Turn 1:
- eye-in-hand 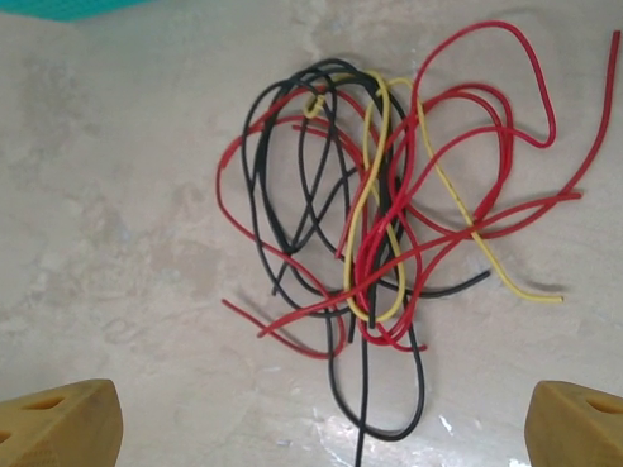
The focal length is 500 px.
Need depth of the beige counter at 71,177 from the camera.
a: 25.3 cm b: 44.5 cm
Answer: b
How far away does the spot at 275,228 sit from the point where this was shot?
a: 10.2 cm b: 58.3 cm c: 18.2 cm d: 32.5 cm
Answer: d
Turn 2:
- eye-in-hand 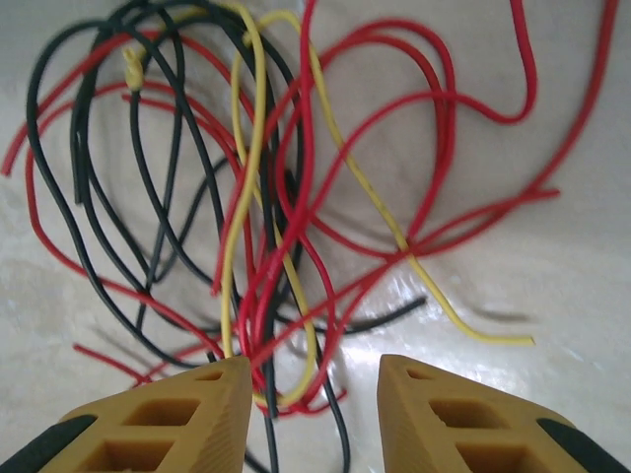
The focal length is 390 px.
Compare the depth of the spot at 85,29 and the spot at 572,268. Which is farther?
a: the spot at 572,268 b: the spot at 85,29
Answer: b
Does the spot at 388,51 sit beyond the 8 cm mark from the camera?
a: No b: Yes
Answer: b
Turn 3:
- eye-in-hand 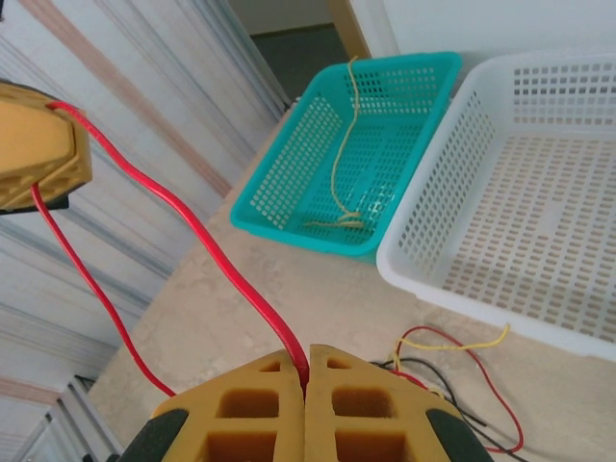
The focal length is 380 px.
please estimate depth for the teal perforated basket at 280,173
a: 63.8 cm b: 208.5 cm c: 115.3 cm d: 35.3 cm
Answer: a
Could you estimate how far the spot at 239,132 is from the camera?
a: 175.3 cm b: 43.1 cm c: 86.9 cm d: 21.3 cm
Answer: c
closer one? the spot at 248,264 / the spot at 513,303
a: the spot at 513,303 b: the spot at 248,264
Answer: a
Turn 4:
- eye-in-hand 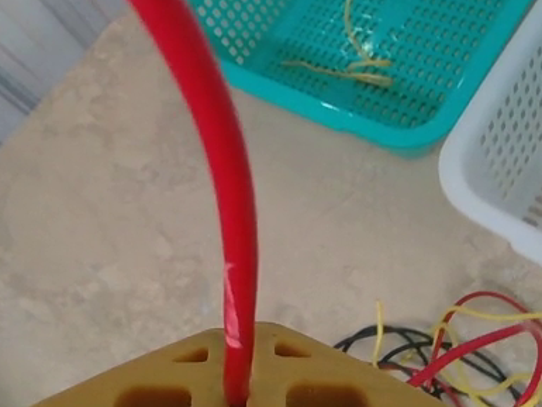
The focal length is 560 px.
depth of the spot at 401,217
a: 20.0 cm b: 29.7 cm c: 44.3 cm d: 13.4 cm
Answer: c
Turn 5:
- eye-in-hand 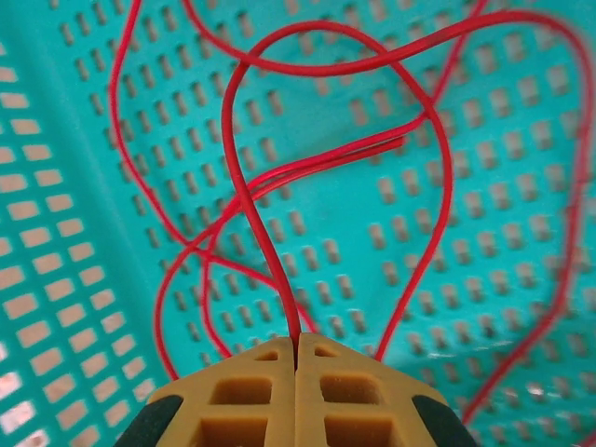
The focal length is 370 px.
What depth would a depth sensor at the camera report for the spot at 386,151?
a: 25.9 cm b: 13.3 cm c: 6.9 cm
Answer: b
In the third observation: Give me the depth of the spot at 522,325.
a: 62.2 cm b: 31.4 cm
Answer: b
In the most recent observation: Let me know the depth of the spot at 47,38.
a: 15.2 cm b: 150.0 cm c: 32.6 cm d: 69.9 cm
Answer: a
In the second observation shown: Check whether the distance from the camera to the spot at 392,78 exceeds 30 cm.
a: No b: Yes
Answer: a
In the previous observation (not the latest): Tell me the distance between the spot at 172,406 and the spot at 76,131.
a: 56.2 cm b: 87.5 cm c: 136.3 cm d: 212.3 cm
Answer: a
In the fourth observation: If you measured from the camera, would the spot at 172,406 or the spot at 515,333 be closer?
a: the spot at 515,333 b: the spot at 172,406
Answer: b
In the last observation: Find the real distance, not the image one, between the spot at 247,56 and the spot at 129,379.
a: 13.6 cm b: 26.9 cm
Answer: a
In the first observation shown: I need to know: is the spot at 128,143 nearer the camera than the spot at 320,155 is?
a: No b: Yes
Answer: a
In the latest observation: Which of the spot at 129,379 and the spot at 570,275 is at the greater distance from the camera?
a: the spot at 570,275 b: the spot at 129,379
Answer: b
